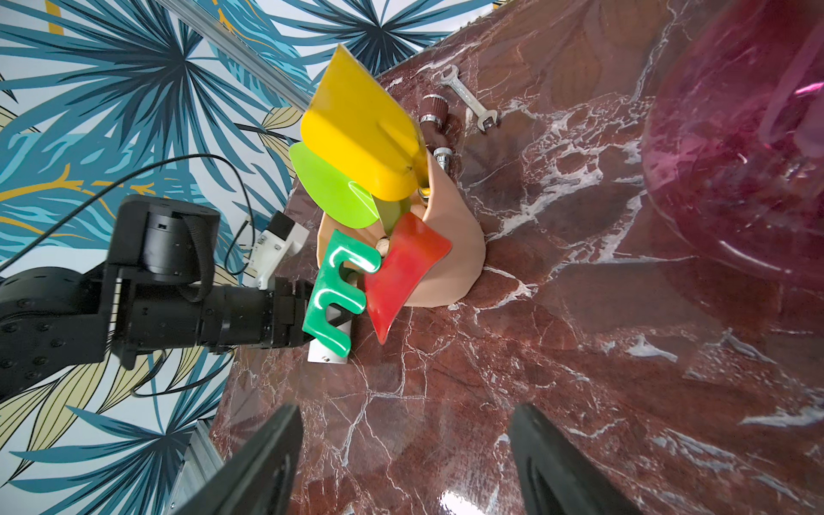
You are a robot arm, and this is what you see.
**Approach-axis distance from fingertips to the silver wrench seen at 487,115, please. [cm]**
Ignoring sideways offset, the silver wrench seen at 487,115 is ahead of the fingertips along the approach axis by 31.9cm.

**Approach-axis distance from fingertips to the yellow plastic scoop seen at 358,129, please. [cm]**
Ignoring sideways offset, the yellow plastic scoop seen at 358,129 is ahead of the fingertips along the approach axis by 12.1cm.

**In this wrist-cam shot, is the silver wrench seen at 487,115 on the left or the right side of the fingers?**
The side of the gripper that the silver wrench seen at 487,115 is on is the right.

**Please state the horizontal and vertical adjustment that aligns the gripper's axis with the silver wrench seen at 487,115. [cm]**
To line the gripper up with the silver wrench seen at 487,115 in its own frame, it should move 9.7cm right and 7.1cm up.

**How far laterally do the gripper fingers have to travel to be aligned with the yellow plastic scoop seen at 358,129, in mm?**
Measured sideways from the fingers, the position of the yellow plastic scoop seen at 358,129 is 29mm left.

